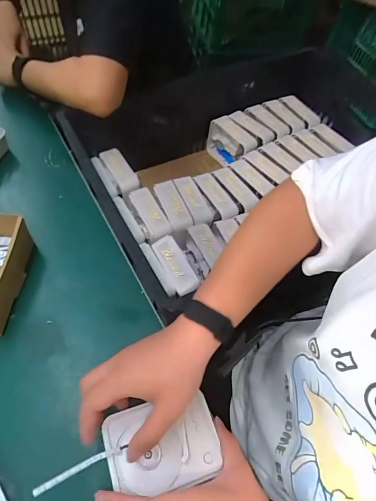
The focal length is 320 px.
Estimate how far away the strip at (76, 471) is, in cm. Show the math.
Opposite edges: (31, 493), (124, 445)
Real span ≈ 11.0 cm
Span in pixels = √((124 − 31)² + (493 − 445)²) = 105 px
Distance = focal length × real span ÷ span in pixels = 320 × 11.0 ÷ 105 = 33.5 cm
